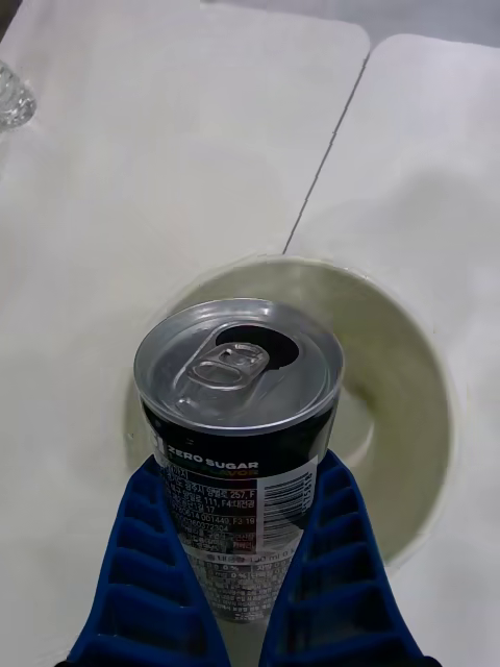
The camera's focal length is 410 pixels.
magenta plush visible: no
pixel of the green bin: (423, 406)
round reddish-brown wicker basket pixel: round reddish-brown wicker basket not found
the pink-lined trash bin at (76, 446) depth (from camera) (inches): no pink-lined trash bin in this image
